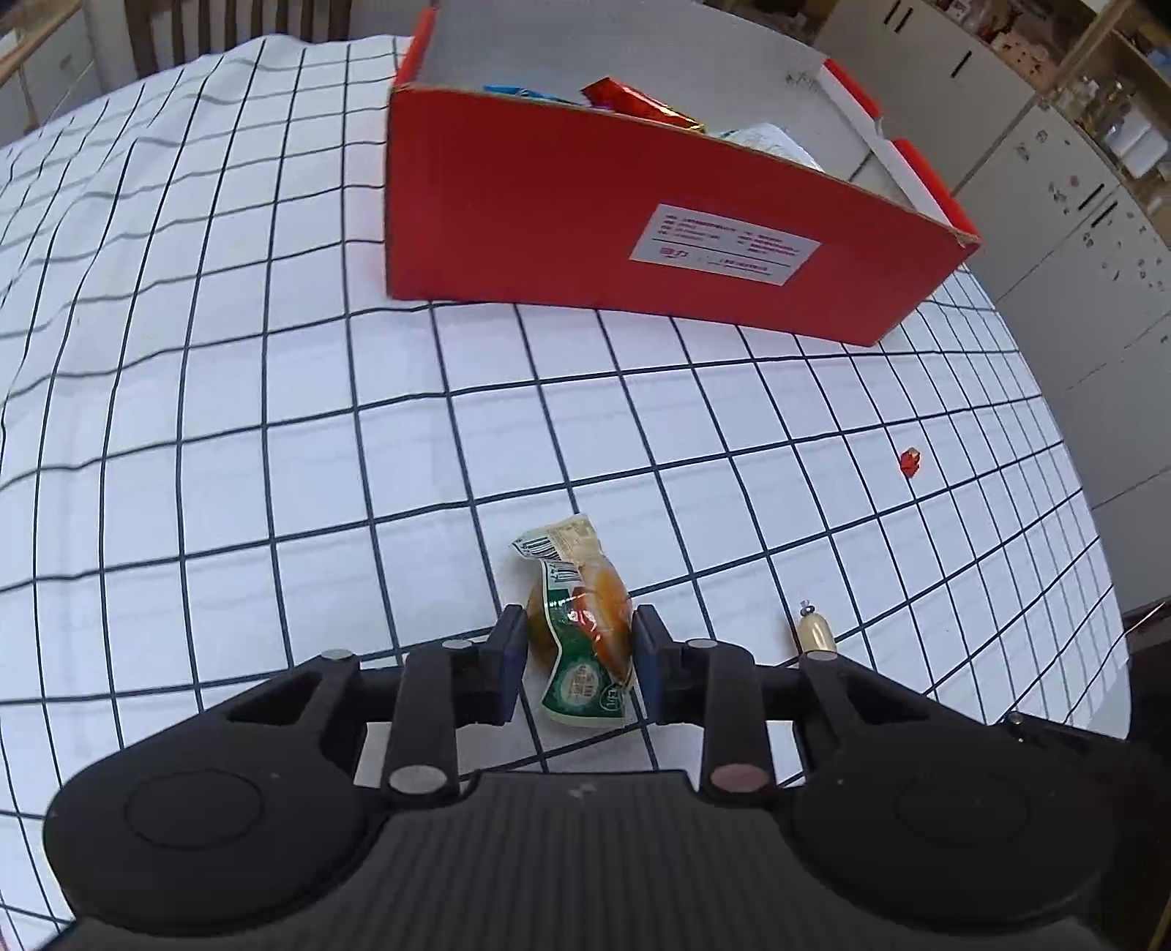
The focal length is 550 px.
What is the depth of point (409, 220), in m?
0.181
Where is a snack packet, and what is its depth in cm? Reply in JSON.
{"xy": [579, 606], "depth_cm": 14.7}
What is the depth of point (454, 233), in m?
0.191
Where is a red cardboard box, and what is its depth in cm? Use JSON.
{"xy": [510, 200], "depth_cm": 17.8}
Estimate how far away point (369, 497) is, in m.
0.188
